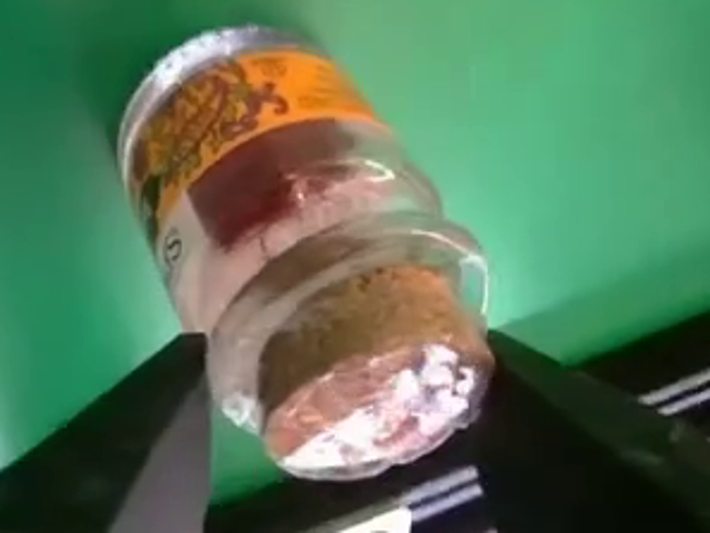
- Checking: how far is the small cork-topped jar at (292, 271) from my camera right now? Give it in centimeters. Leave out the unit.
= 9.4
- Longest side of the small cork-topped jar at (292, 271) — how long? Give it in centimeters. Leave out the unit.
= 6.9
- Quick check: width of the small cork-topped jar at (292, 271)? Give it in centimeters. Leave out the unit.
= 4.0
